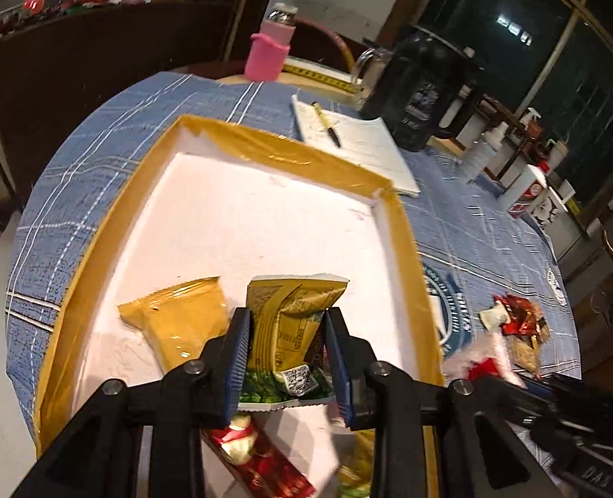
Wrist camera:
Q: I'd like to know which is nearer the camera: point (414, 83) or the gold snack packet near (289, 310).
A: The gold snack packet near (289, 310).
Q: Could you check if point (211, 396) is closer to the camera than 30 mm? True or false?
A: false
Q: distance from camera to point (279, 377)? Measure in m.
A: It's about 0.098 m away.
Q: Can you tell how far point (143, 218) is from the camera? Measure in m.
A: 0.185 m or so.
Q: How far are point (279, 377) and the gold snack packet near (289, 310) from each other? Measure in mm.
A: They're about 27 mm apart.
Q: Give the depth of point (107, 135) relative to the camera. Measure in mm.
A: It's 248 mm away.
